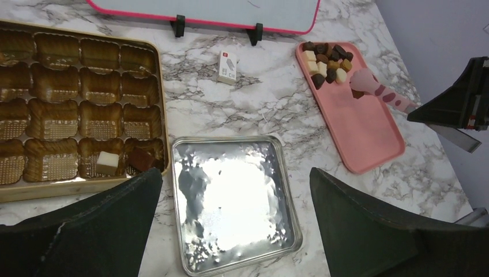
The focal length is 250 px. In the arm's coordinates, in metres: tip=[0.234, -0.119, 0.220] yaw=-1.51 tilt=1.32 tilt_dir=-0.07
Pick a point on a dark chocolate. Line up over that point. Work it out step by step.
Dark chocolate: at (318, 79)
Where the gripper would land: (169, 215)
Gap right in the image: about 0.270 m
Gap up in the image: about 0.286 m
Image right, in the arm's axes = (cos(yaw), sin(yaw)) = (cos(-1.51), sin(-1.51)) = (0.061, -0.998)
Image up, in the arm's axes = (-sin(yaw), cos(yaw)) = (0.998, 0.061)
Move = gap right * image right + gap up * image up = 0.270 * (0.061, -0.998) + 0.286 * (0.998, 0.061) = (0.302, -0.252) m
New position = tip + move = (0.234, -0.119) + (0.302, -0.252) = (0.536, -0.371) m
Distance to move = sqrt(0.302^2 + (-0.252)^2) = 0.393 m
Lined up to begin with (within 0.02 m)? 0.393 >= 0.02, so no
